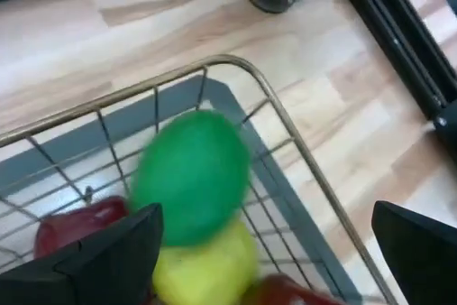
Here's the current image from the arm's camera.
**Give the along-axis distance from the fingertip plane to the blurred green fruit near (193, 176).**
41 millimetres forward.

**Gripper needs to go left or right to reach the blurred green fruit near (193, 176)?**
left

